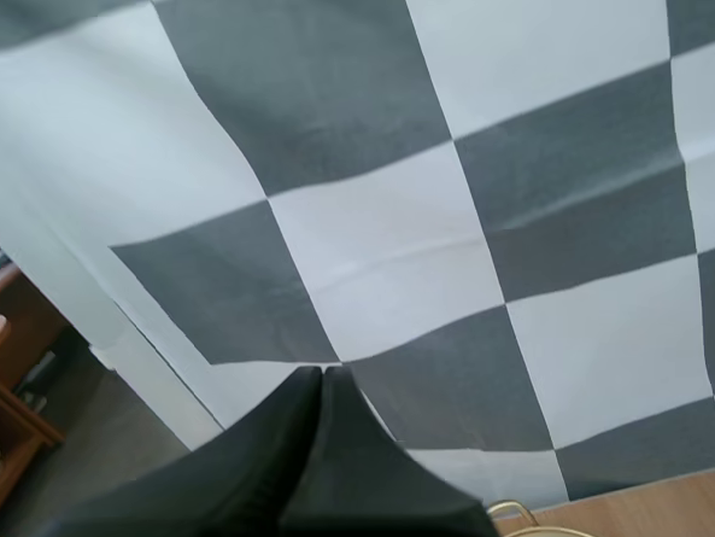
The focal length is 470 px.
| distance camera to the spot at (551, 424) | 46 cm |
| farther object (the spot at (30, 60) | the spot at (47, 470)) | The spot at (47, 470) |
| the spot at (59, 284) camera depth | 42 cm |
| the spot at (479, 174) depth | 38 cm |
